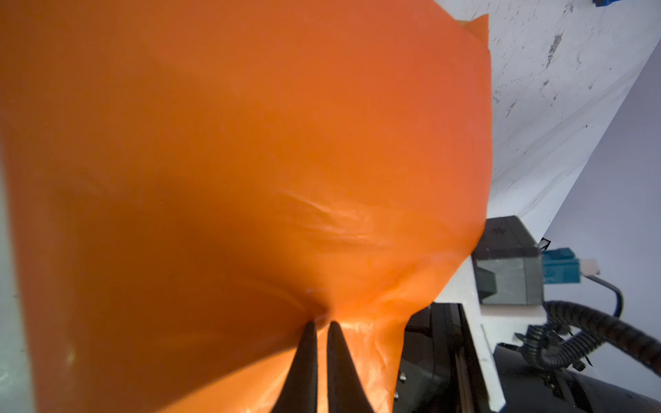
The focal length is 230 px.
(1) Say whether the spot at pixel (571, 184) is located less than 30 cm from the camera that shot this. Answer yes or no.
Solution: No
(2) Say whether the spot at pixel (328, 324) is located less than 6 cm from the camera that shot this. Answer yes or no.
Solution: No
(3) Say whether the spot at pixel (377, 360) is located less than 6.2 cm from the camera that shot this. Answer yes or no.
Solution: No
